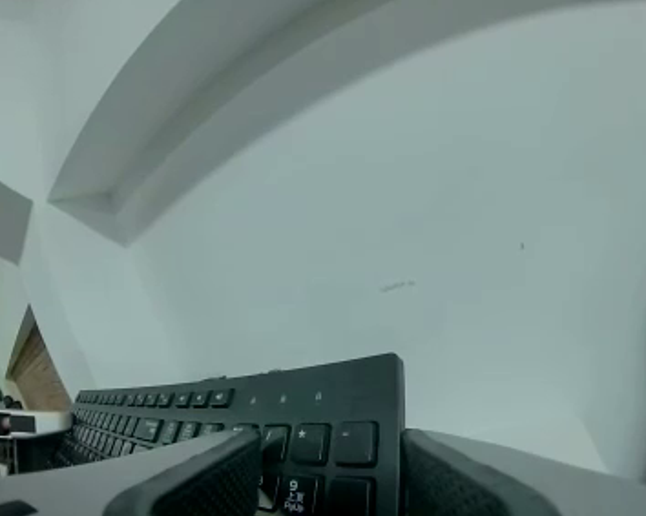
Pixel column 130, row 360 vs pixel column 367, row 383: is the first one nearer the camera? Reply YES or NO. NO
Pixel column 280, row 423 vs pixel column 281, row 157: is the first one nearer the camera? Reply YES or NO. YES
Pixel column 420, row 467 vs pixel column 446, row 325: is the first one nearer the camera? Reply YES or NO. YES
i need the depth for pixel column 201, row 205 Roughly 18.2 in
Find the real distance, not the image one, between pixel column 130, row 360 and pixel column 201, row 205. Roughly 15.5 in
